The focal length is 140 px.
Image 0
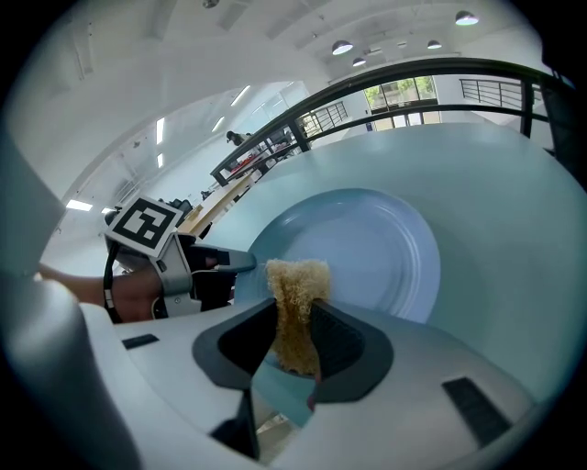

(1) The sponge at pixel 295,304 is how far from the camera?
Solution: Roughly 0.10 meters
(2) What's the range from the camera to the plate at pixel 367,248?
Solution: Roughly 0.15 meters
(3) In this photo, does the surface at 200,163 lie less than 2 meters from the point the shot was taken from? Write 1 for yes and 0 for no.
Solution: 0
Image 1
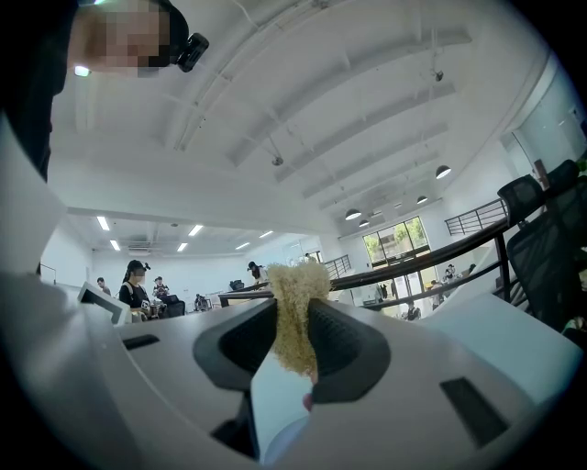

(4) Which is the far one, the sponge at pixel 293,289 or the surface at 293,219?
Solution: The surface at 293,219
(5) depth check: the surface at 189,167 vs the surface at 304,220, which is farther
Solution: The surface at 304,220
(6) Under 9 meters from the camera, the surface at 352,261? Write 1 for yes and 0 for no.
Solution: 1
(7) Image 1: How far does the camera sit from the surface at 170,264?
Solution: Roughly 4.19 meters
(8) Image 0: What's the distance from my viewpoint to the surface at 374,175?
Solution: Roughly 0.25 meters
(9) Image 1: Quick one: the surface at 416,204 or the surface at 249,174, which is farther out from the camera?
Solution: The surface at 416,204
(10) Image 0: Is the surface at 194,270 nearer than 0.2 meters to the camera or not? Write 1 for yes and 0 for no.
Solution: 1
